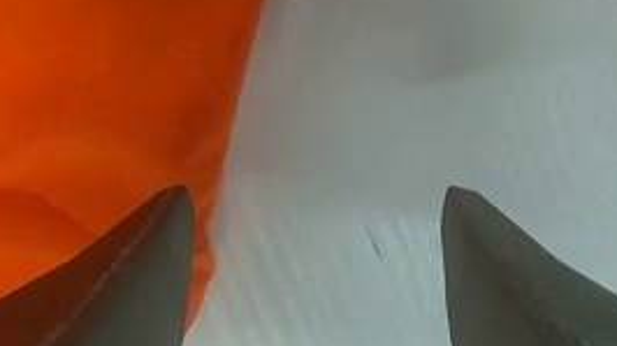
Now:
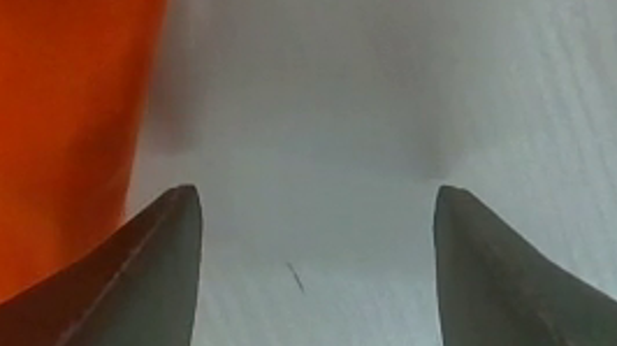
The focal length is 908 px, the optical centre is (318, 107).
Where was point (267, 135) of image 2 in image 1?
[353, 110]
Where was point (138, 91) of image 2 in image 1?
[240, 64]
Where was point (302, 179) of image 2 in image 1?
[383, 152]
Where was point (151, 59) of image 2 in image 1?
[253, 36]
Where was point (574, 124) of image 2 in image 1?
out of view
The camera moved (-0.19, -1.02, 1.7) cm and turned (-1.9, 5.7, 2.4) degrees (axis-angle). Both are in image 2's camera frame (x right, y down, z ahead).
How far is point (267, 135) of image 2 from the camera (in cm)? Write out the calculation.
Match in image 1: (353, 110)
Lens distortion: small
Without the rotation = (353, 110) rotated by (1.9, -5.7, -2.4) degrees = (262, 80)
Parallax in y = 80 - 135 = -55 px
Pixels from centre = 80 - 107 = -27 px
Depth = (focal length * move down - pixels from centre * move ahead) / parallax = (908 * (-1.02) - (-27) * 1.7) / (-55) = (-926.16 - (-45.9)) / (-55) = -880.26 / (-55) = 16.0 cm
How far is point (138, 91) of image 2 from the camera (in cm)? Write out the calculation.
Match in image 1: (240, 64)
Lens distortion: small
Without the rotation = (240, 64) rotated by (1.9, -5.7, -2.4) degrees = (145, 38)
Parallax in y = 38 - 91 = -53 px
Pixels from centre = 38 - 107 = -69 px
Depth = (focal length * move down - pixels from centre * move ahead) / parallax = (908 * (-1.02) - (-69) * 1.7) / (-53) = (-926.16 - (-117.3)) / (-53) = -808.86 / (-53) = 15.3 cm
